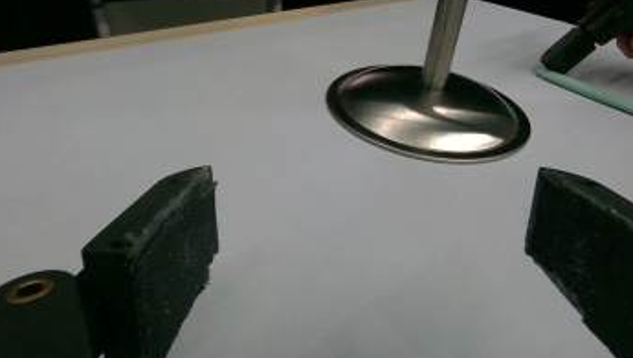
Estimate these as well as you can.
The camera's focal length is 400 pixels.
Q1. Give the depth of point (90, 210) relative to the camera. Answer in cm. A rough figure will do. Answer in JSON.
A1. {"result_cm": 19}

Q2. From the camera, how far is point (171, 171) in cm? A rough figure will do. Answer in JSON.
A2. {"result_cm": 22}

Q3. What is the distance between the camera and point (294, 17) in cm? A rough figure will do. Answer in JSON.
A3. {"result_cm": 45}

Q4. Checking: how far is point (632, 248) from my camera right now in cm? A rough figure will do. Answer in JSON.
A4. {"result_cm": 6}

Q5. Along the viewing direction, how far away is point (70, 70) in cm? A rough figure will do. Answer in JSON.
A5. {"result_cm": 30}

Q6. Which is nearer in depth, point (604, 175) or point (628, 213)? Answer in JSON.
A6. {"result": "point (628, 213)"}

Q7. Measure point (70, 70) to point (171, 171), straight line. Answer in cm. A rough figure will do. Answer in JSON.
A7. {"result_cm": 16}

